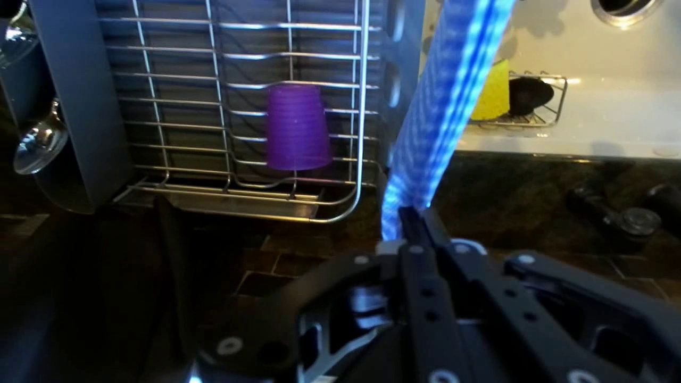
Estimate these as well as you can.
Width across the purple cup at pixel (299, 147), please. About 64mm across.
